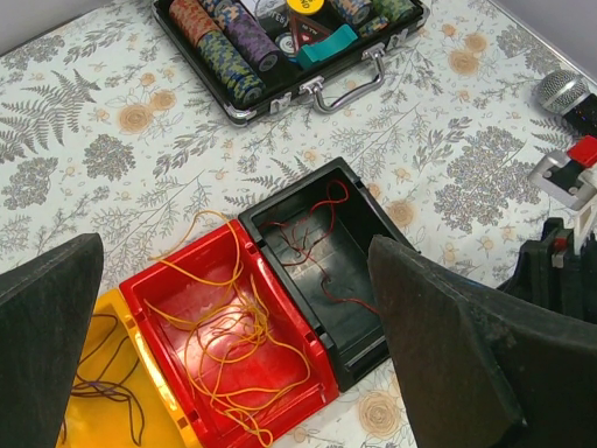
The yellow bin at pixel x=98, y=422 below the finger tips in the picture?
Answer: yes
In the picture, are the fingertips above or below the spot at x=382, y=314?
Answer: above
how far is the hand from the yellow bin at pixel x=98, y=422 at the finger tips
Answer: 0.356 m
